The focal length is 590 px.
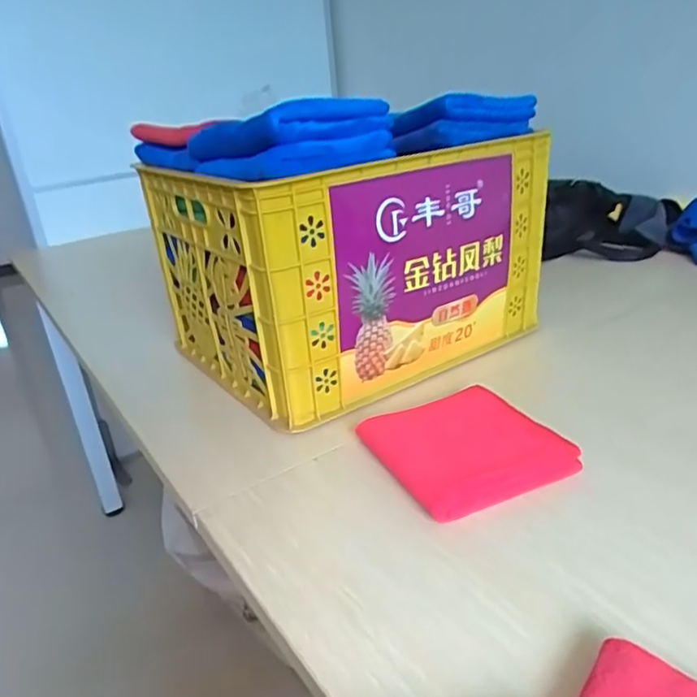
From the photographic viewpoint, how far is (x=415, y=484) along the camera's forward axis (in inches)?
22.42

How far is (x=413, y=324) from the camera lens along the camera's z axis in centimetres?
76.5

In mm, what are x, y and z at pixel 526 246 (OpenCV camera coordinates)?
(271, -155, 888)

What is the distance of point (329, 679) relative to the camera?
400mm

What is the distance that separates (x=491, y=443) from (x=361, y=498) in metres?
0.147

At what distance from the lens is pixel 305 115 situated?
2.153 ft

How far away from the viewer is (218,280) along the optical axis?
75.2cm

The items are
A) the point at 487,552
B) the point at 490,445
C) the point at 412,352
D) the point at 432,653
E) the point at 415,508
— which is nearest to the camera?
the point at 432,653

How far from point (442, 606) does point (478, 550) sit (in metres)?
0.072

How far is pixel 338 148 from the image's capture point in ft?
2.243

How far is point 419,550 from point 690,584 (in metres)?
0.205

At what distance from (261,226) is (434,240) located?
0.247 m

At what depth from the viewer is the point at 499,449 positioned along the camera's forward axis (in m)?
0.592

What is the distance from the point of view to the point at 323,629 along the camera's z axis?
44.0cm

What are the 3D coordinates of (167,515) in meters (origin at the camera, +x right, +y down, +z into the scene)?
(-0.460, 0.425, 1.489)

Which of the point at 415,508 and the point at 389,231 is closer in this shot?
the point at 415,508

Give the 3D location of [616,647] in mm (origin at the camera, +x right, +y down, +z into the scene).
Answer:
(174, 194, 379)

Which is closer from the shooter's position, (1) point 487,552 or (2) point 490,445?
(1) point 487,552

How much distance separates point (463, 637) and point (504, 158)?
629mm

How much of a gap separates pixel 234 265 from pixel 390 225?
19.1cm

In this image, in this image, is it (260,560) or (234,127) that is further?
(234,127)

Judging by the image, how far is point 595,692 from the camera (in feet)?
1.153

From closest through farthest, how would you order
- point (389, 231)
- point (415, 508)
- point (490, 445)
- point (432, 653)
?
point (432, 653) → point (415, 508) → point (490, 445) → point (389, 231)
